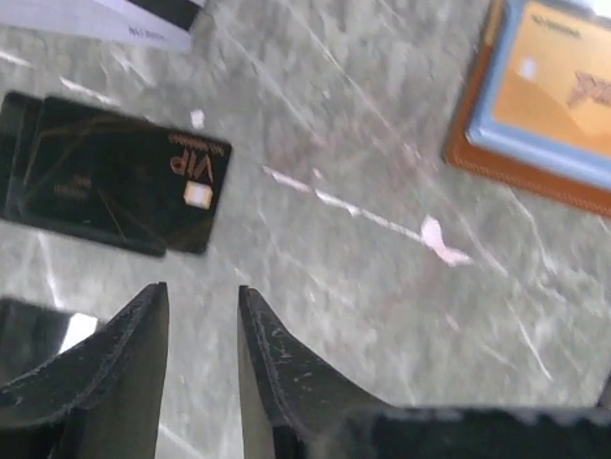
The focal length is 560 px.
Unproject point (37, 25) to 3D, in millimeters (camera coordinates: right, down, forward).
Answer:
(-114, -87, 226)

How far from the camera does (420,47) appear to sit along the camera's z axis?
272mm

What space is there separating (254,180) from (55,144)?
90mm

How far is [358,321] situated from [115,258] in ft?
0.400

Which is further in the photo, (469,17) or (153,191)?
(469,17)

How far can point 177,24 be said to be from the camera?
0.239m

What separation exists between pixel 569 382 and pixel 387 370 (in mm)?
103

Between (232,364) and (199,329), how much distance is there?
0.024 m

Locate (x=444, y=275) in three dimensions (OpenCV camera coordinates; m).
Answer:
(0.068, 0.023, 0.292)

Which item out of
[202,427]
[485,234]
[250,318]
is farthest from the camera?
[485,234]

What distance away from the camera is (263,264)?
26.7cm

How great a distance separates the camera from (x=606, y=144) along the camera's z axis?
28.8 centimetres

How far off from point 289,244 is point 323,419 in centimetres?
20.0

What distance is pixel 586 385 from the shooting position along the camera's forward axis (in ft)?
1.058

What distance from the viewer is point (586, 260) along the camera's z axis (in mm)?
311

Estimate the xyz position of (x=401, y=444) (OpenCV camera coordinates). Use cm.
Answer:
(0.5, 1.2, 3.3)

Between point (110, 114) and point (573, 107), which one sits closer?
point (110, 114)

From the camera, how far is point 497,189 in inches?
11.53

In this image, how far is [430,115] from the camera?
27.9 cm

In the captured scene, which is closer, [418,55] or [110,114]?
[110,114]

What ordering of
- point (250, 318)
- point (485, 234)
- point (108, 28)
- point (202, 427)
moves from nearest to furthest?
point (250, 318)
point (108, 28)
point (202, 427)
point (485, 234)

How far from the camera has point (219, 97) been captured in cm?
25.2

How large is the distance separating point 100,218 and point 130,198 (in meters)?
0.016
